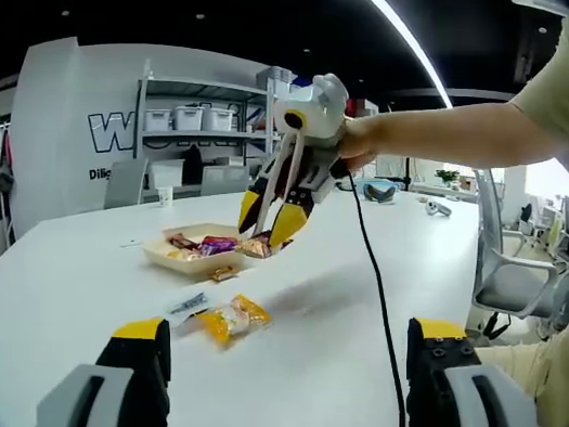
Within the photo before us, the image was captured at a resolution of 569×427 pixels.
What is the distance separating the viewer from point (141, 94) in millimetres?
1618

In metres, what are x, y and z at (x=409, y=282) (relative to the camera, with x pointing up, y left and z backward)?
(-0.109, -0.200, -0.318)

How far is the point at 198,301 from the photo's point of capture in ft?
0.811

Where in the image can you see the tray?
(163,249)

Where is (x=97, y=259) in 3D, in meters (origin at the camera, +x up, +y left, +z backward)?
(-0.089, 0.383, -0.345)

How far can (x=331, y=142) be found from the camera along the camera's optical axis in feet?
0.809

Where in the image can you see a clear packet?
(188, 305)

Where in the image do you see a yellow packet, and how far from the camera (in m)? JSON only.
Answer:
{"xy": [233, 318], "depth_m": 0.213}

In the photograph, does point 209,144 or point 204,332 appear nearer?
point 204,332

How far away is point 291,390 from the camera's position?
0.473 feet

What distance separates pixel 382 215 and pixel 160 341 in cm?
85.2

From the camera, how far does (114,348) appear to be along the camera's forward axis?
6.3cm

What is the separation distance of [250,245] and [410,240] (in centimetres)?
46.3

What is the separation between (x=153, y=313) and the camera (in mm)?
226

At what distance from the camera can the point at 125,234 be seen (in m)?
0.510

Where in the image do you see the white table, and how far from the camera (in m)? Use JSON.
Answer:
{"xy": [346, 331], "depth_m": 0.220}

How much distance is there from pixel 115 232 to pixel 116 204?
1.066 metres

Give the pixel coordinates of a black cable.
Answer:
(373, 260)

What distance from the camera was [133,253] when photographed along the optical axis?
39.6 cm

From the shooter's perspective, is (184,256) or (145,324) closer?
(145,324)

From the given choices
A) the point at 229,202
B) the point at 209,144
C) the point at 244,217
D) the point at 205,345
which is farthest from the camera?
the point at 209,144

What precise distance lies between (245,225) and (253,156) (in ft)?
10.113
